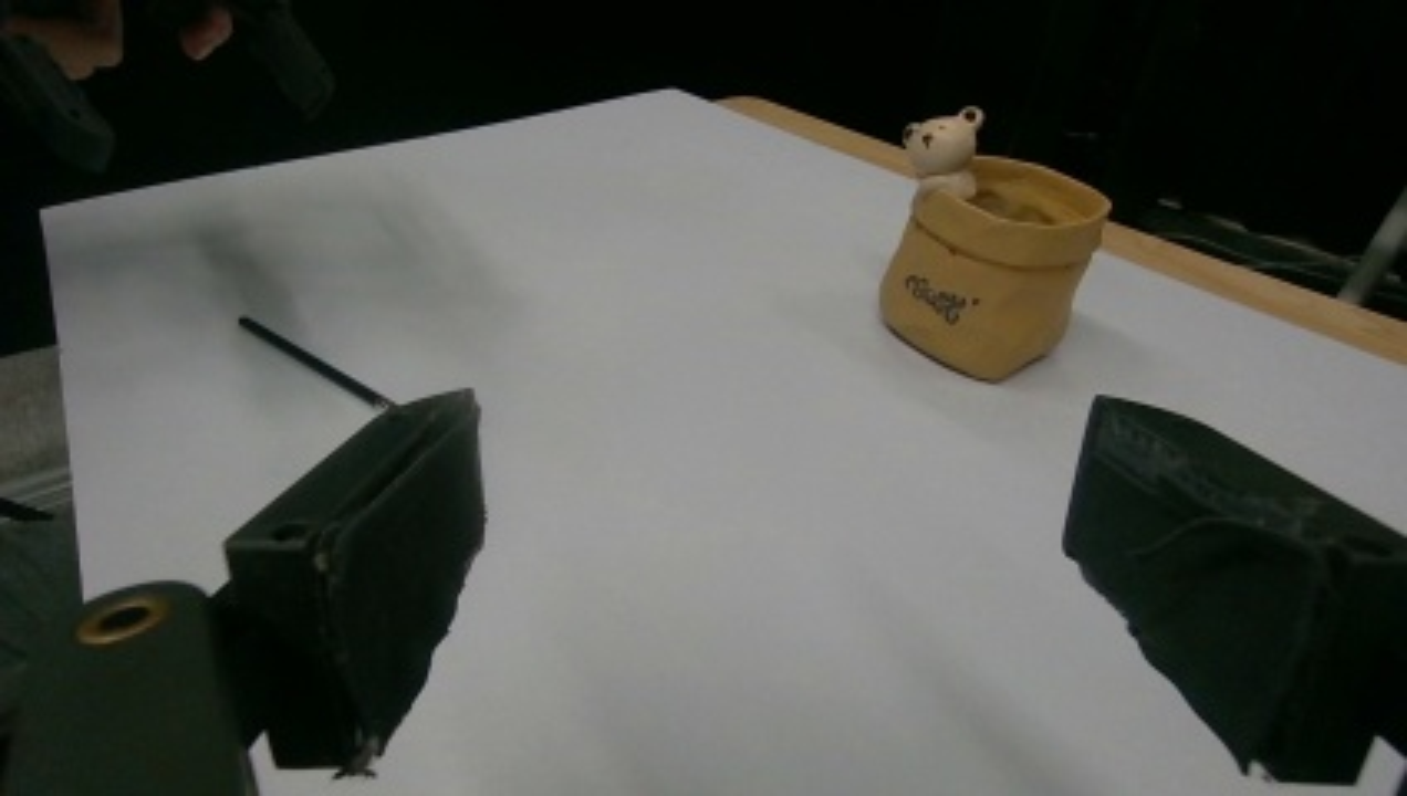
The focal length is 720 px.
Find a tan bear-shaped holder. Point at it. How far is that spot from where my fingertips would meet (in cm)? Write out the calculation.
Where the fingertips would meet: at (758, 452), depth ≈ 11.2 cm
Tan bear-shaped holder: at (990, 263), depth ≈ 29.2 cm
Forward = object depth - fingertip depth = 29.2 - 11.2 = 18.0 cm
Right of the fingertips ≈ 10.9 cm
Down from the fingertips ≈ -6.4 cm
Total distance = sqrt(forward^2 + right^2 + down^2) = sqrt(18.0^2 + 10.9^2 + (-6.4)^2) = 22.0 cm
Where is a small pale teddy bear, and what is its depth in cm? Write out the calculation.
Pixel: (940, 140)
Edges: (943, 119), (947, 192)
Span in pixels = sqrt((947 - 943)^2 + (192 - 119)^2) = 73 px
Real span ≈ 2.9 cm
Distance = focal length * real span / span in pixels = 720 * 2.9 / 73 = 28.6 cm
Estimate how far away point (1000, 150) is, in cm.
150.1
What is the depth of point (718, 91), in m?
1.49
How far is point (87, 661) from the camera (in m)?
0.06
